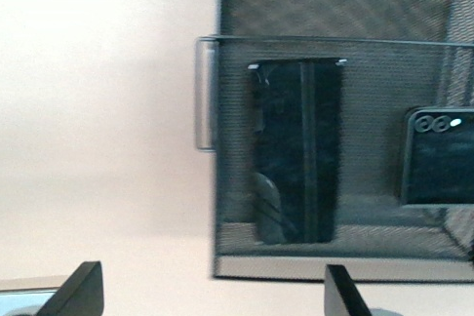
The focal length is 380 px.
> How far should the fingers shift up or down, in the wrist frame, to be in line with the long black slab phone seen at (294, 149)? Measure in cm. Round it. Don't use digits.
three centimetres up
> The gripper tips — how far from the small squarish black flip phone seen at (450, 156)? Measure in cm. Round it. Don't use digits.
twenty-four centimetres
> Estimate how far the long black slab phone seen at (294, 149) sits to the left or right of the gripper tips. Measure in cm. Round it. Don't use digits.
five centimetres to the right
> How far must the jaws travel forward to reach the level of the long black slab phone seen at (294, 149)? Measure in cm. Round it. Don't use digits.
fourteen centimetres
